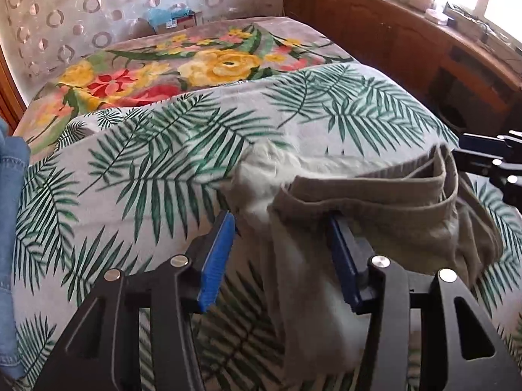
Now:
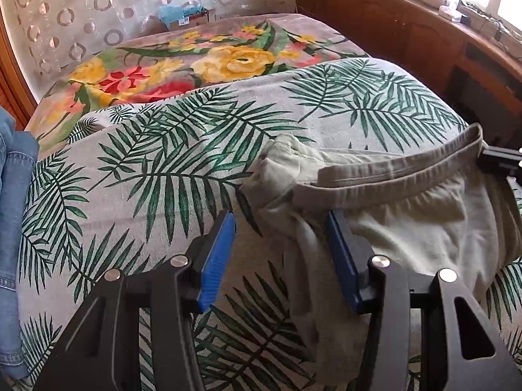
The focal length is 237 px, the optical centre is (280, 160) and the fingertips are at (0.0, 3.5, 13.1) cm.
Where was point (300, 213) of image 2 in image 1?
[278, 214]
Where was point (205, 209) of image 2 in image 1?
[189, 211]
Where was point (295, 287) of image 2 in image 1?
[271, 283]
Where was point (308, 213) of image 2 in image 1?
[288, 215]
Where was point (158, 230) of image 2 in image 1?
[146, 232]
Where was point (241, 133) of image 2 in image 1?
[223, 139]
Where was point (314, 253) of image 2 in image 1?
[293, 252]
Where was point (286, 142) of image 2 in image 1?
[263, 148]
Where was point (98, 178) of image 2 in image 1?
[88, 182]
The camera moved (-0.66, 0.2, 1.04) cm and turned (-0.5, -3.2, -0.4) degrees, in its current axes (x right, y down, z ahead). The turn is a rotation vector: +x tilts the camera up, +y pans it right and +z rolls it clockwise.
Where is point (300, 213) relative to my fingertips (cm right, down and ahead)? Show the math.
Same point in image 1: (278, 214)
Lens distortion: small
With the camera's turn undone = (278, 214) rotated by (0.5, 3.2, 0.4) degrees = (291, 212)
Parallax in x = 291 - 300 = -9 px, too small to triangulate
Depth ≈ 12.8 cm
Right of the camera = (x - centre x) × depth / focal length = (300 - 280) × 12.8 / 237 = 1.1 cm
Down from the camera = (y - centre y) × depth / focal length = (213 - 160) × 12.8 / 237 = 2.9 cm
Offset = (right, down, depth) - fingertips = (1.1, 2.9, 12.8) - (0.0, 3.5, 13.1) = (1.1, -0.6, -0.3) cm
Is that point where the fingertips would close? yes
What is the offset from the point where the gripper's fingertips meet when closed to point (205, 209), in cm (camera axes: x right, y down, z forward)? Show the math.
Same point in image 1: (189, 211)
Lens distortion: small
With the camera's turn undone = (189, 211) rotated by (0.5, 3.2, 0.4) degrees = (204, 207)
Parallax in y = 207 - 209 = -2 px, too small to triangulate
Depth ≈ 15.6 cm
Right of the camera ≈ -5.2 cm
Down from the camera ≈ 3.4 cm
Offset = (right, down, depth) - fingertips = (-5.2, 3.4, 15.6) - (0.0, 3.5, 13.1) = (-5.2, -0.1, 2.5) cm
Is that point where the fingertips would close? no
